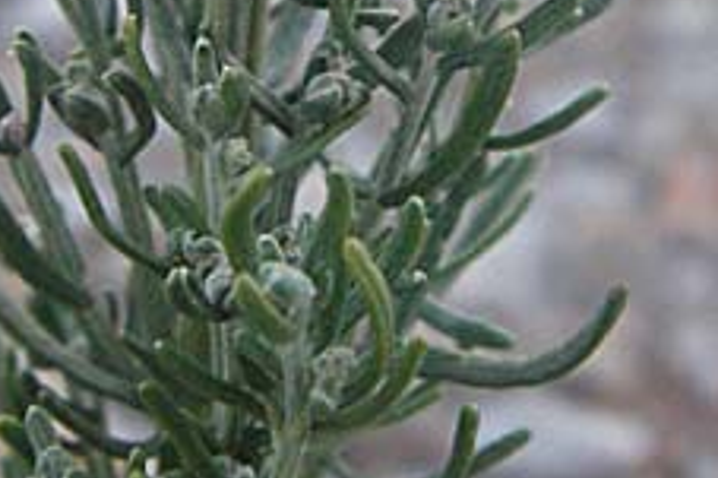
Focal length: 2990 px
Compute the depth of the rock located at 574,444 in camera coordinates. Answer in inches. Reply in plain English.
The rock located at 574,444 lies at roughly 55.4 inches from the camera.

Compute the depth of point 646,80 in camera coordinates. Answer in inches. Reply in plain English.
Point 646,80 lies at roughly 71.4 inches from the camera.

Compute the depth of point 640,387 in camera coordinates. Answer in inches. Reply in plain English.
Point 640,387 lies at roughly 58.6 inches from the camera.

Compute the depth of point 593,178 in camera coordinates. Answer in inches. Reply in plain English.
Point 593,178 lies at roughly 66.8 inches from the camera.

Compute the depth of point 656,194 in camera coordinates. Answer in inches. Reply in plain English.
Point 656,194 lies at roughly 66.0 inches from the camera.

